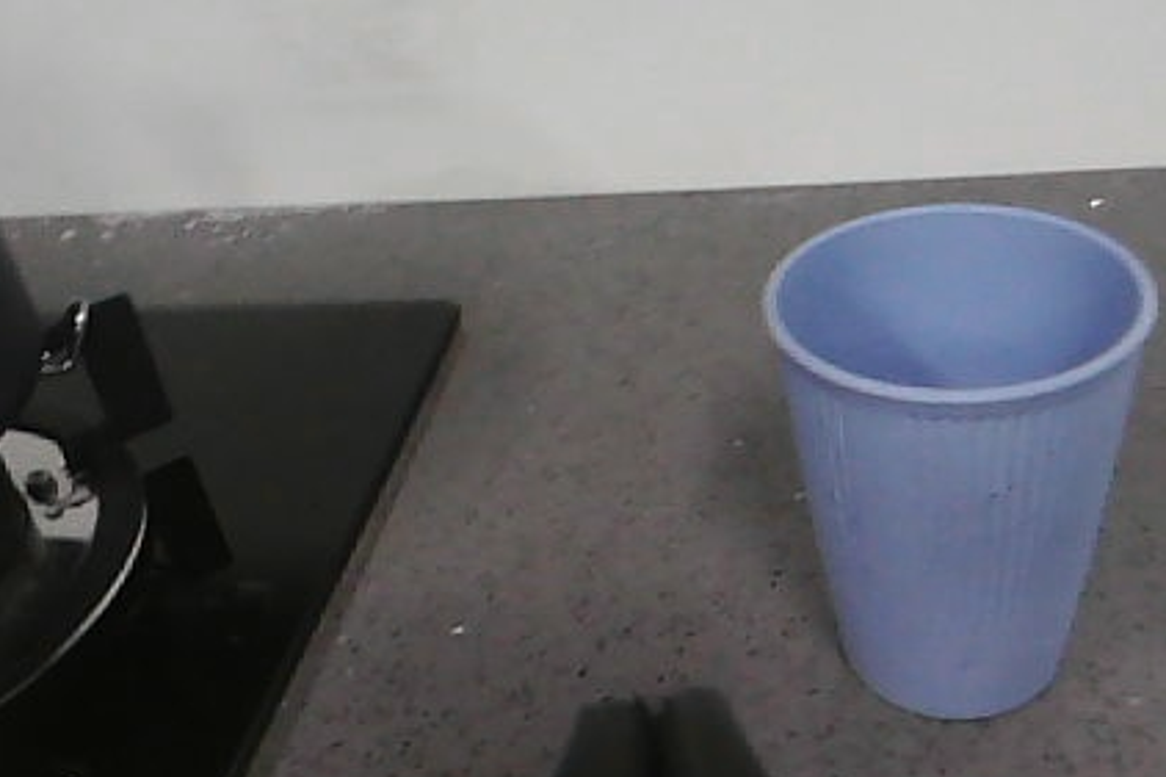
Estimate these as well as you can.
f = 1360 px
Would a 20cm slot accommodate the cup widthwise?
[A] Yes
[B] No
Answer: [A]
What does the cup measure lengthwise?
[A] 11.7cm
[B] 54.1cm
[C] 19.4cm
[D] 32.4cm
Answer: [A]
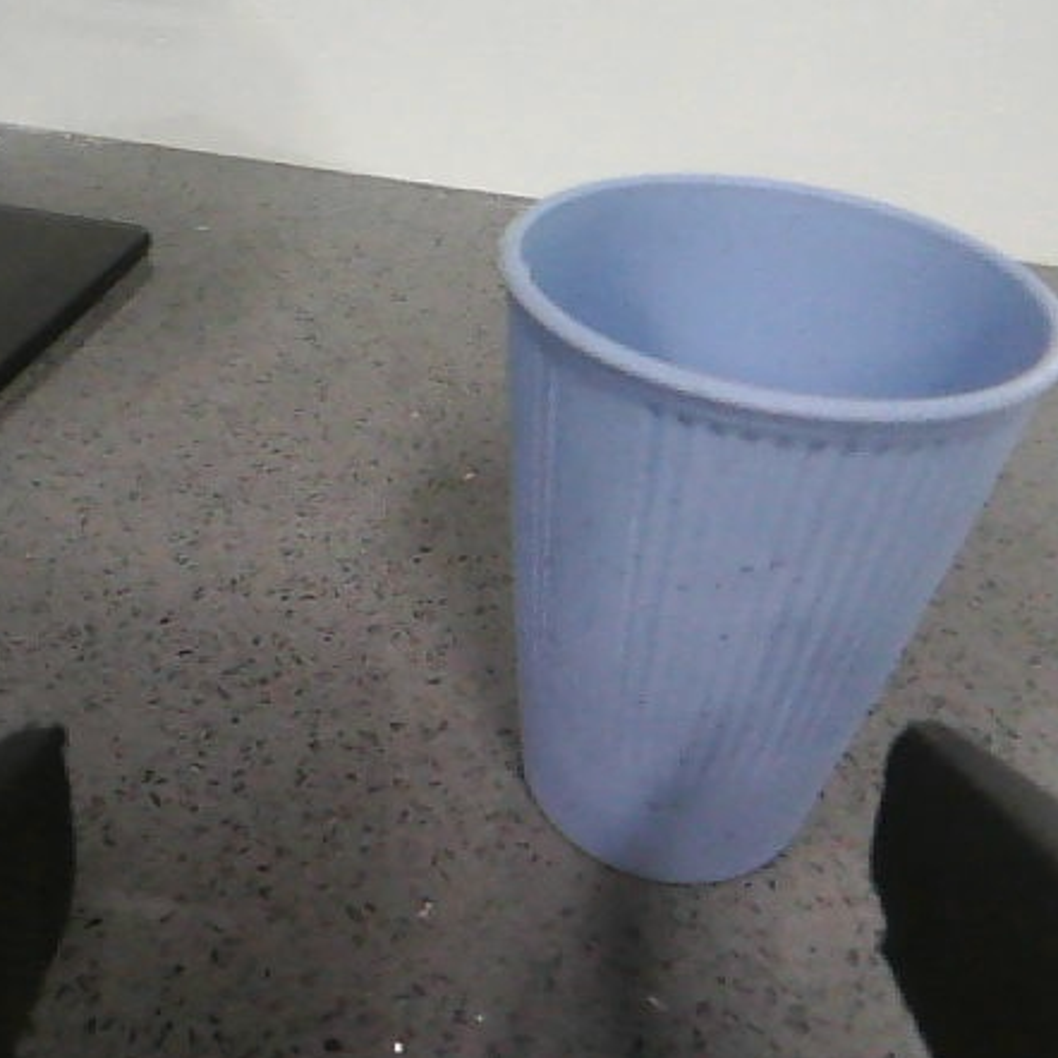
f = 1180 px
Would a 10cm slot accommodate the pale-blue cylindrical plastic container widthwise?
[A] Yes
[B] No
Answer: [A]
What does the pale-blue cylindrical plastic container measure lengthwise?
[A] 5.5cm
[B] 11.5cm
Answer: [B]
